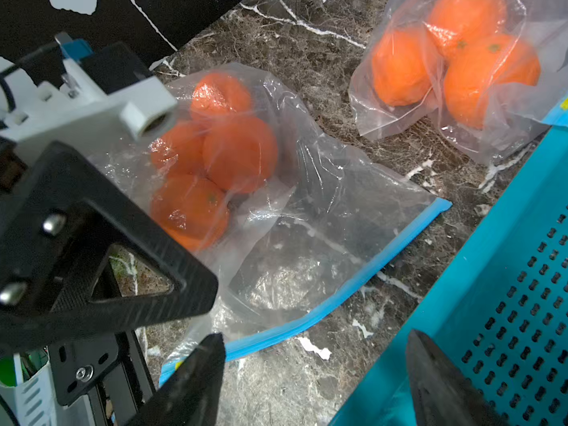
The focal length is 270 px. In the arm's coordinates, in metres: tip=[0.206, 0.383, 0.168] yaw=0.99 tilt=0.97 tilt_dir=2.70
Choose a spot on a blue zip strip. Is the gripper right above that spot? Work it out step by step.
Blue zip strip: pixel (254, 343)
Spot straight below the gripper: (348, 347)
Gap right in the picture ~ -0.077 m
Gap up in the picture ~ 0.002 m
Picture right, in the arm's axes = (cos(yaw), sin(yaw)) = (cos(0.99), sin(0.99)) = (0.549, 0.836)
Picture up, in the arm's axes = (-sin(yaw), cos(yaw)) = (-0.836, 0.549)
Move = gap right * picture right + gap up * picture up = -0.077 * (0.549, 0.836) + 0.002 * (-0.836, 0.549) = (-0.044, -0.063) m
Target = tip + move = (0.206, 0.383) + (-0.044, -0.063) = (0.162, 0.320) m
Length of the move = sqrt((-0.044)**2 + (-0.063)**2) = 0.077 m
Lined up (within 0.02 m)? 0.077 >= 0.02, so no
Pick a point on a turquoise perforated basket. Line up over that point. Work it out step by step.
Turquoise perforated basket: pixel (560, 309)
Spot straight below the gripper: (348, 347)
Gap right in the picture ~ 0.165 m
Gap up in the picture ~ 0.024 m
Picture right, in the arm's axes = (cos(yaw), sin(yaw)) = (cos(0.99), sin(0.99)) = (0.549, 0.836)
Picture up, in the arm's axes = (-sin(yaw), cos(yaw)) = (-0.836, 0.549)
Move = gap right * picture right + gap up * picture up = 0.165 * (0.549, 0.836) + 0.024 * (-0.836, 0.549) = (0.071, 0.151) m
Target = tip + move = (0.206, 0.383) + (0.071, 0.151) = (0.277, 0.534) m
Length of the move = sqrt(0.071**2 + 0.151**2) = 0.167 m
Already lined up (within 0.02 m)? 0.167 >= 0.02, so no
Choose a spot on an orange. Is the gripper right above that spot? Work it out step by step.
Orange: pixel (501, 58)
Spot straight below the gripper: (348, 347)
Gap right in the picture ~ 0.148 m
Gap up in the picture ~ 0.203 m
Picture right, in the arm's axes = (cos(yaw), sin(yaw)) = (cos(0.99), sin(0.99)) = (0.549, 0.836)
Picture up, in the arm's axes = (-sin(yaw), cos(yaw)) = (-0.836, 0.549)
Move = gap right * picture right + gap up * picture up = 0.148 * (0.549, 0.836) + 0.203 * (-0.836, 0.549) = (-0.088, 0.235) m
Target = tip + move = (0.206, 0.383) + (-0.088, 0.235) = (0.118, 0.618) m
Length of the move = sqrt((-0.088)**2 + 0.235**2) = 0.251 m
Lined up (within 0.02 m)? 0.251 >= 0.02, so no
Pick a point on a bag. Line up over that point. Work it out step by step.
Bag: pixel (511, 25)
Spot straight below the gripper: (348, 347)
Gap right in the picture ~ 0.168 m
Gap up in the picture ~ 0.241 m
Picture right, in the arm's axes = (cos(yaw), sin(yaw)) = (cos(0.99), sin(0.99)) = (0.549, 0.836)
Picture up, in the arm's axes = (-sin(yaw), cos(yaw)) = (-0.836, 0.549)
Move = gap right * picture right + gap up * picture up = 0.168 * (0.549, 0.836) + 0.241 * (-0.836, 0.549) = (-0.109, 0.273) m
Target = tip + move = (0.206, 0.383) + (-0.109, 0.273) = (0.097, 0.656) m
Length of the move = sqrt((-0.109)**2 + 0.273**2) = 0.294 m
Already lined up (within 0.02 m)? 0.294 >= 0.02, so no
